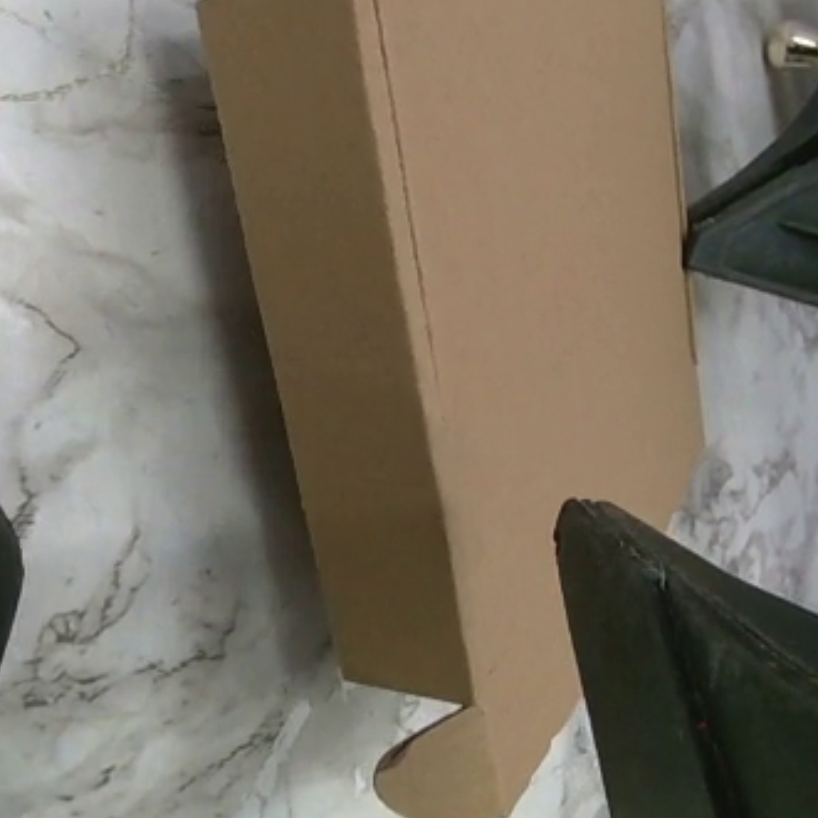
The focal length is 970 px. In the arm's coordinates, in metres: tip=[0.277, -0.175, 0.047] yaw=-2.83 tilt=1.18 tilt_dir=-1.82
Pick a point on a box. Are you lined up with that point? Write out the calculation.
Box: pixel (448, 124)
Going straight down, the gripper lands at: (122, 511)
Offset right in the image ≈ 0.034 m
Offset up in the image ≈ 0.068 m
Image right, in the arm's axes = (cos(yaw), sin(yaw)) = (cos(-2.83), sin(-2.83)) = (-0.952, -0.307)
Image up, in the arm's axes = (-sin(yaw), cos(yaw)) = (0.307, -0.952)
Move = offset right * image right + offset up * image up = 0.034 * (-0.952, -0.307) + 0.068 * (0.307, -0.952) = (-0.011, -0.075) m
Target = tip + move = (0.277, -0.175) + (-0.011, -0.075) = (0.266, -0.250) m
Length of the move = sqrt((-0.011)^2 + (-0.075)^2) = 0.076 m
Lined up (within 0.02 m)? 0.076 >= 0.02, so no
